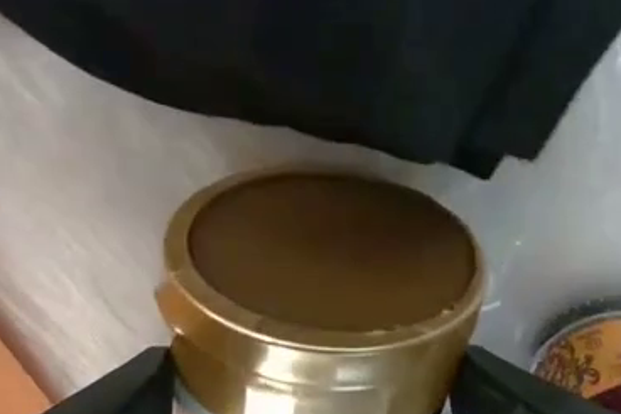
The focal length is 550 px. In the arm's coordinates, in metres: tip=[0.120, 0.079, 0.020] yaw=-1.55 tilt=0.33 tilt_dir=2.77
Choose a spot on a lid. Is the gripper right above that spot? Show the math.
Lid: pixel (307, 392)
Going straight down, the gripper lands at: (319, 374)
Offset right in the image ~ -0.002 m
Offset up in the image ~ 0.016 m, after correcting for the viewing angle (in raw pixels, the point is below the landing spot)
Image right, in the arm's axes = (cos(yaw), sin(yaw)) = (cos(-1.55), sin(-1.55)) = (0.021, -1.000)
Image up, in the arm's axes = (-sin(yaw), cos(yaw)) = (1.000, 0.021)
Move = offset right * image right + offset up * image up = -0.002 * (0.021, -1.000) + 0.016 * (1.000, 0.021) = (0.016, 0.002) m
Goal = tip + move = (0.120, 0.079) + (0.016, 0.002) = (0.136, 0.081) m
Distance to move = sqrt(0.016**2 + 0.002**2) = 0.016 m
Lined up (within 0.02 m)? 0.016 < 0.02, so yes
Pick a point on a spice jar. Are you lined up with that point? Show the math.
Spice jar: pixel (319, 308)
Going straight down, the gripper lands at: (319, 374)
Offset right in the image ~ 0.000 m
Offset up in the image ~ 0.025 m
Image right, in the arm's axes = (cos(yaw), sin(yaw)) = (cos(-1.55), sin(-1.55)) = (0.021, -1.000)
Image up, in the arm's axes = (-sin(yaw), cos(yaw)) = (1.000, 0.021)
Move = offset right * image right + offset up * image up = 0.000 * (0.021, -1.000) + 0.025 * (1.000, 0.021) = (0.025, 0.001) m
Goal = tip + move = (0.120, 0.079) + (0.025, 0.001) = (0.145, 0.080) m
Distance to move = sqrt(0.025**2 + 0.001**2) = 0.025 m
Lined up (within 0.02 m)? 0.025 >= 0.02, so no
